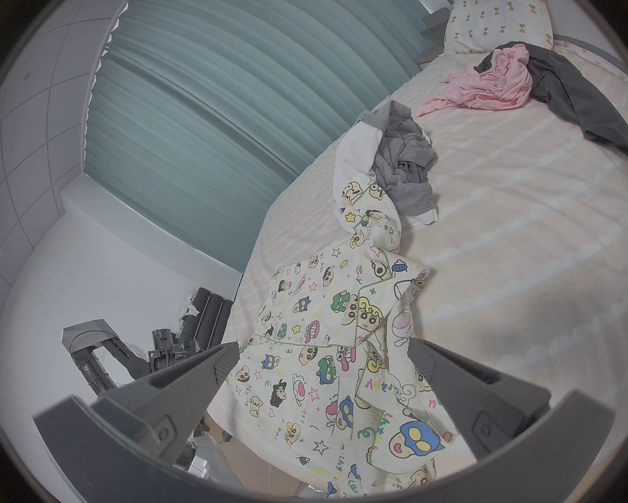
How far is the spot at pixel (260, 214) from where the picture was taken? Round it.
183 centimeters
Camera distance of the spot at pixel (247, 232)? Round it.
200 centimeters
Depth reading at the spot at pixel (452, 184)? Round it.
26 centimeters
distance from camera to the spot at pixel (398, 296)? Round it.
20 centimeters
